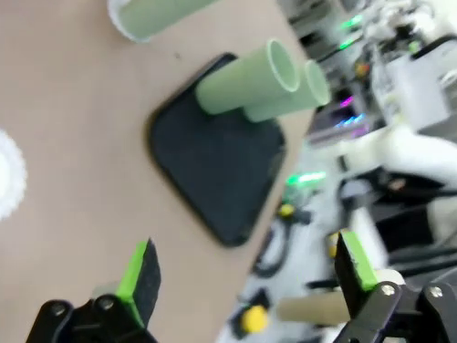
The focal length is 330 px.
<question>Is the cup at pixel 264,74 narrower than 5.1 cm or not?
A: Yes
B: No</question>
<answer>B</answer>
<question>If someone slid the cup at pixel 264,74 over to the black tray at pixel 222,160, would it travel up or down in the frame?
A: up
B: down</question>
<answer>B</answer>
